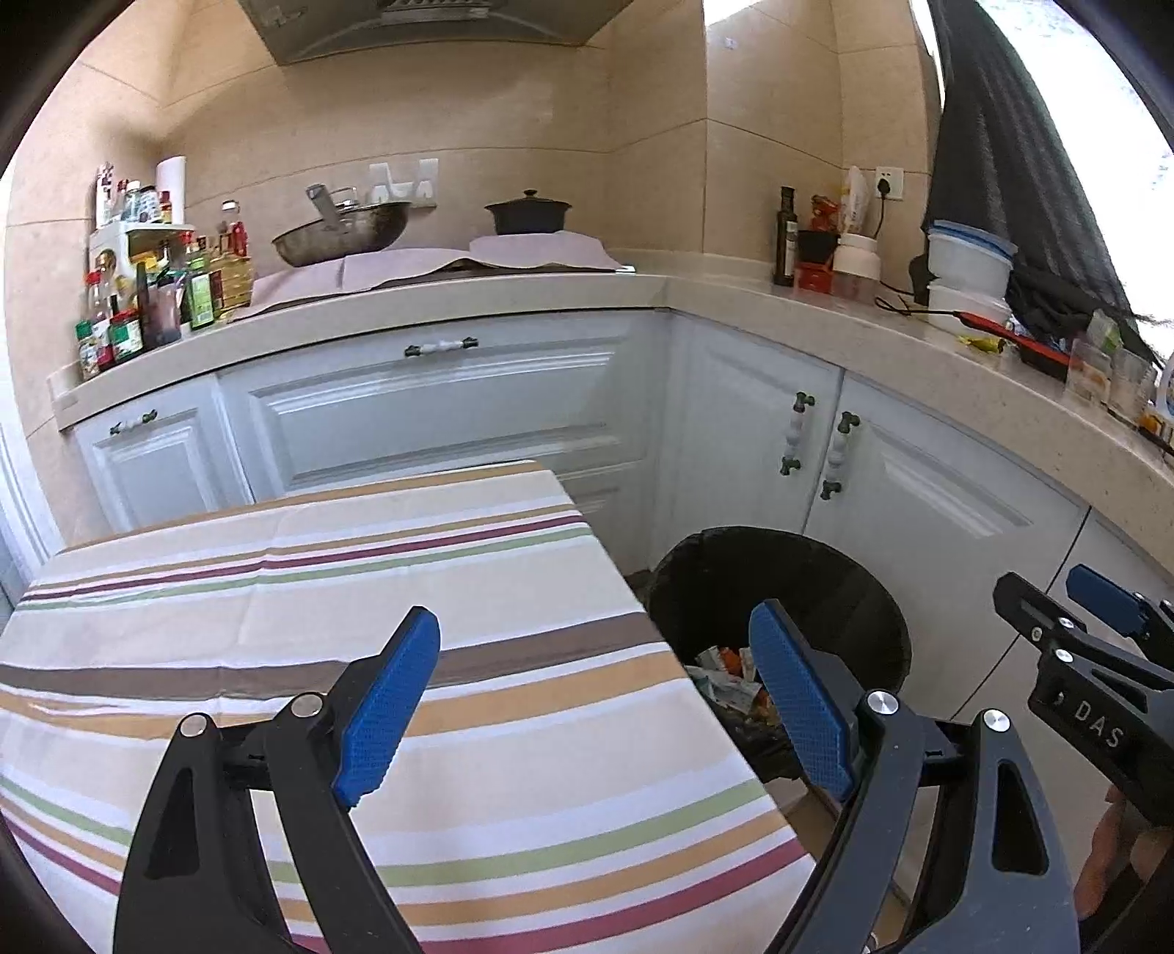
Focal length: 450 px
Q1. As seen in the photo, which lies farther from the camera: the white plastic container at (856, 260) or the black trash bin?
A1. The white plastic container

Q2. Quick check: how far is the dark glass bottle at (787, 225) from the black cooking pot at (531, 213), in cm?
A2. 55.5 centimetres

